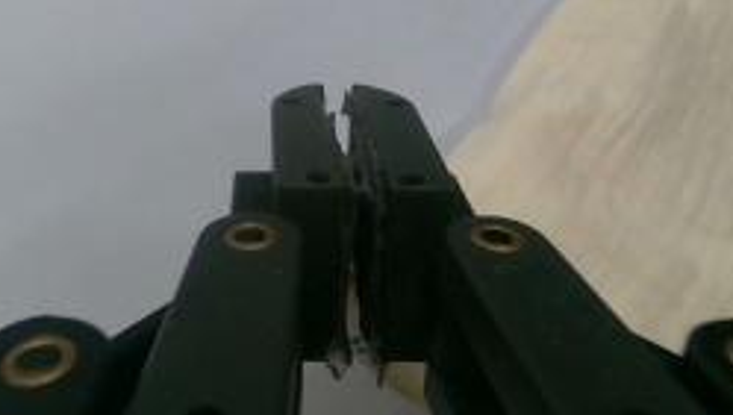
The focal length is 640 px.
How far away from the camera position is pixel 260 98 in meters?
0.186

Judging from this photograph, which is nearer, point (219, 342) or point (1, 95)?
point (219, 342)

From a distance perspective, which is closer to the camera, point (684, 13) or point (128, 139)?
point (128, 139)

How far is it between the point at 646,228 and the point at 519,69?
0.061 meters

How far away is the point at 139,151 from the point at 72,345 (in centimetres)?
11.9

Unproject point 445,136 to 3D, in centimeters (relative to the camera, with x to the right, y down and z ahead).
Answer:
(2.3, -2.1, 19.1)

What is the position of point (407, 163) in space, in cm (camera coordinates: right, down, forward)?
(0.5, -0.6, 8.6)

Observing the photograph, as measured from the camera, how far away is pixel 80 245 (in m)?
0.155

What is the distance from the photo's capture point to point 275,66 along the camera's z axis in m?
0.193

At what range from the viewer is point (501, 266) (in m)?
0.073

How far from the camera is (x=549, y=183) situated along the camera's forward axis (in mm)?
189

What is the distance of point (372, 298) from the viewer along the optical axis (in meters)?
0.091

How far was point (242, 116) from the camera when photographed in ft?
0.597

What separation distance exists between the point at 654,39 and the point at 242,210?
19.3 cm

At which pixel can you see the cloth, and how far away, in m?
(705,139), 0.211 m

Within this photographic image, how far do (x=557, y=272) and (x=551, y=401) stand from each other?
2.0 centimetres

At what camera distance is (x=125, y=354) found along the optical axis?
66mm

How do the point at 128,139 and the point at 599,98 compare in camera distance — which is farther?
the point at 599,98
